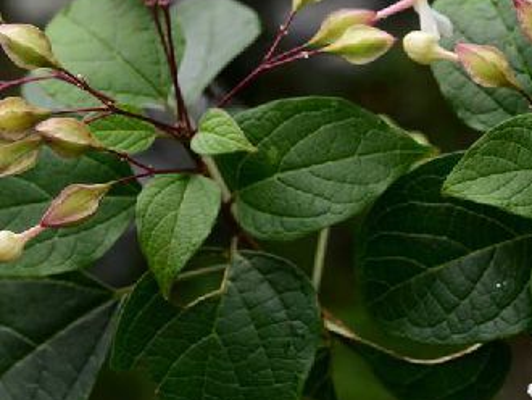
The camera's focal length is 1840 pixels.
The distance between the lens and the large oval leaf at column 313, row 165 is 33.7 centimeters.
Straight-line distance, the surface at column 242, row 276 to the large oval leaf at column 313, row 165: 2.5 centimeters.
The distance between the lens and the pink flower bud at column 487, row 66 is 32.9 centimeters.
